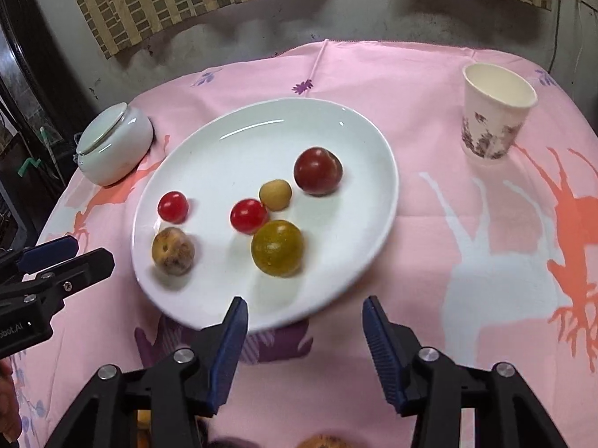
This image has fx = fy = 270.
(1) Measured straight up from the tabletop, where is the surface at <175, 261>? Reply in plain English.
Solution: Measured up from the tabletop, the surface at <175, 261> is at 0.024 meters.
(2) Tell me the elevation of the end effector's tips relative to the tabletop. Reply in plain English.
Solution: To bring its tips level with the tabletop, the hand must descend 0.065 meters.
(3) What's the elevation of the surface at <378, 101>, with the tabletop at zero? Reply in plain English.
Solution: The surface at <378, 101> is 0.000 meters above the tabletop.
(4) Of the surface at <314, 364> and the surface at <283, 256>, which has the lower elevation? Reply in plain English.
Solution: Of the surface at <314, 364> and the surface at <283, 256>, the surface at <314, 364> is lower.
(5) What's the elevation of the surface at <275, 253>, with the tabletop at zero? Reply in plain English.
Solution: Measured up from the tabletop, the surface at <275, 253> is at 0.034 meters.
